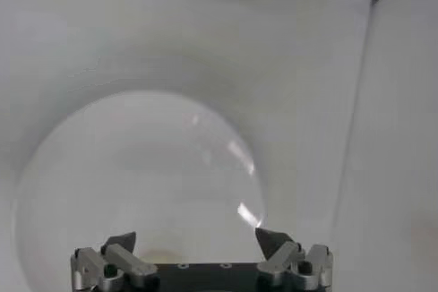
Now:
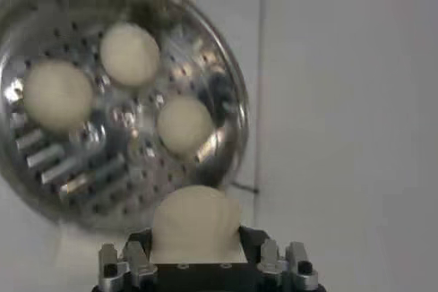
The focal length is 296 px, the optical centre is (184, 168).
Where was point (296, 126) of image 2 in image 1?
out of view
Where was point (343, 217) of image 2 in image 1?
out of view
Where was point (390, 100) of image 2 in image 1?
out of view
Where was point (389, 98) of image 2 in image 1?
out of view
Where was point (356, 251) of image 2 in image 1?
out of view
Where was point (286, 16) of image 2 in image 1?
out of view
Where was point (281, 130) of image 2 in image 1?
out of view
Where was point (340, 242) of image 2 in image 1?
out of view
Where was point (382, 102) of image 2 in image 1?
out of view
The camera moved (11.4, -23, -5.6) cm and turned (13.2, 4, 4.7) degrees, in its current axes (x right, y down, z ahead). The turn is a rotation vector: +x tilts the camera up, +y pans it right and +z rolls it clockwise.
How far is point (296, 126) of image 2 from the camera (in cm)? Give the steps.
Same point in image 1: out of view, so can't triangulate
Depth by eye ≈ 56.7 cm
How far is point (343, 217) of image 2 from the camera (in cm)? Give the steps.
Same point in image 1: out of view, so can't triangulate
Depth by eye ≈ 44.7 cm
